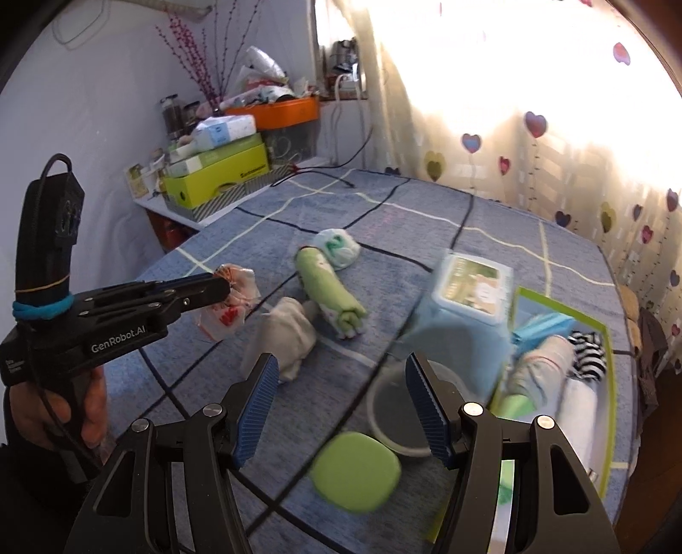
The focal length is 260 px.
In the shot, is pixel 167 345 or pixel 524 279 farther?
pixel 524 279

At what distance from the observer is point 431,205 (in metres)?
0.477

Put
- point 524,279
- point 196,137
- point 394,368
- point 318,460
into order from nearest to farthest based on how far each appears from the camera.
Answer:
point 318,460
point 394,368
point 524,279
point 196,137

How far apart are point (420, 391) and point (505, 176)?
63.1 cm

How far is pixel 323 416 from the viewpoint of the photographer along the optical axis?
0.211m

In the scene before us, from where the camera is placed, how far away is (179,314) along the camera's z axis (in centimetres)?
14.5

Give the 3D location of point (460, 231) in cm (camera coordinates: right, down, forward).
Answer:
(20.4, -9.9, 40.5)

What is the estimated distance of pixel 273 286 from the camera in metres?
0.336

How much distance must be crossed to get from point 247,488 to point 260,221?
43.1cm

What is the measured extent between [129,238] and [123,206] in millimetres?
149

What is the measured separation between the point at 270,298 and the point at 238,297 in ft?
0.425

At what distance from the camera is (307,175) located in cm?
63.1

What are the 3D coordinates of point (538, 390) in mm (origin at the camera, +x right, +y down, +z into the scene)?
(166, 84, 161)

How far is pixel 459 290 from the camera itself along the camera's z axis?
8.33 inches

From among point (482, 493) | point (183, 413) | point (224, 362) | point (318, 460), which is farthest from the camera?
point (224, 362)

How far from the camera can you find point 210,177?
55.0 centimetres

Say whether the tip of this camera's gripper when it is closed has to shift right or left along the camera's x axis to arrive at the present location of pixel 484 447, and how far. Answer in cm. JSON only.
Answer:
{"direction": "right", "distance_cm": 3.9}

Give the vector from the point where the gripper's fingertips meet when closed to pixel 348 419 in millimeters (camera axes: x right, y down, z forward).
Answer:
(6, 76, 77)

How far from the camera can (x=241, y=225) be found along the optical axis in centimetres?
46.8

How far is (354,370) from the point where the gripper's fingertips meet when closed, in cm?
11.9

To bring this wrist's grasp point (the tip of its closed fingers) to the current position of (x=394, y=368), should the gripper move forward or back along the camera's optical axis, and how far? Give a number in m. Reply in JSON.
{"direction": "forward", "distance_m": 0.050}

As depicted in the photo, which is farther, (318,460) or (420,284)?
(420,284)

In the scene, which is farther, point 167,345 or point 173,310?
point 167,345

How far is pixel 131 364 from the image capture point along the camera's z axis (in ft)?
0.818

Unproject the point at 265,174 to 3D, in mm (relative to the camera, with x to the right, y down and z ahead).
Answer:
(-192, -298, 617)

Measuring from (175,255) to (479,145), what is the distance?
0.656 metres

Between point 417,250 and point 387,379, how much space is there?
24.0 cm
